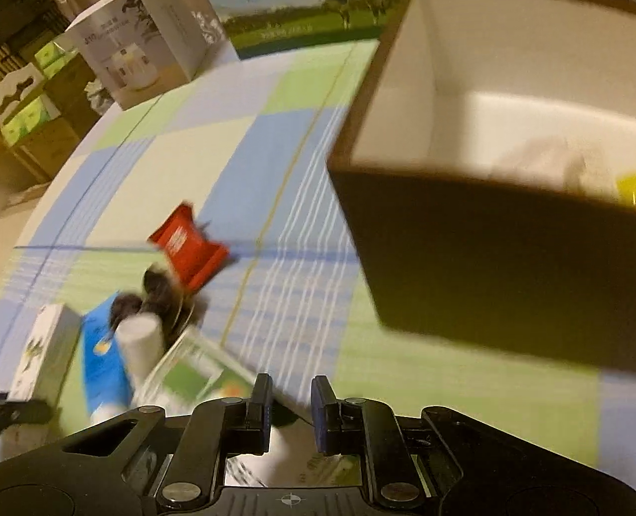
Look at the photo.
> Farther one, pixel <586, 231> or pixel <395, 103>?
pixel <395, 103>
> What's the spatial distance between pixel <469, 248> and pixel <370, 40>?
16.1 inches
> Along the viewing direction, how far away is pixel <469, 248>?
4.5 inches
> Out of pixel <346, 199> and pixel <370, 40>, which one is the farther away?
pixel <370, 40>
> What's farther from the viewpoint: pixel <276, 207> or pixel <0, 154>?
pixel <0, 154>
